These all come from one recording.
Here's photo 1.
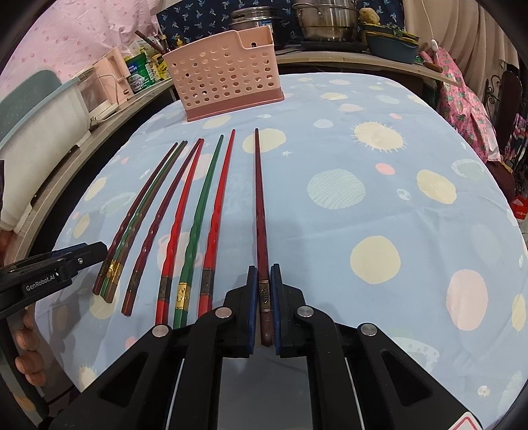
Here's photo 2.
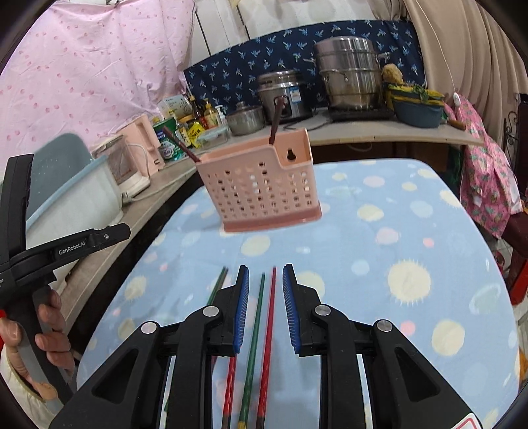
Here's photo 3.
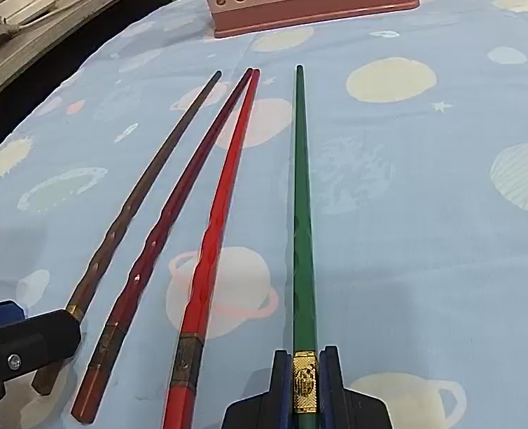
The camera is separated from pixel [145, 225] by 20.4 cm.
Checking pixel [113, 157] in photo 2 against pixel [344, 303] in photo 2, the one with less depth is pixel [344, 303] in photo 2.
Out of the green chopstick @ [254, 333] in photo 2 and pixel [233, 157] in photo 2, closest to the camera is the green chopstick @ [254, 333] in photo 2.
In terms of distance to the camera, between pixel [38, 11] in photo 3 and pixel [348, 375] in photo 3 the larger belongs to pixel [38, 11] in photo 3.
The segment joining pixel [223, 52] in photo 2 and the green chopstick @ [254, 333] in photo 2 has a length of 135.7 cm.
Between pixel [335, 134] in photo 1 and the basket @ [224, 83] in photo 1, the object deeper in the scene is the basket @ [224, 83] in photo 1.
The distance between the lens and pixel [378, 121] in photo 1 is 22.0 cm.
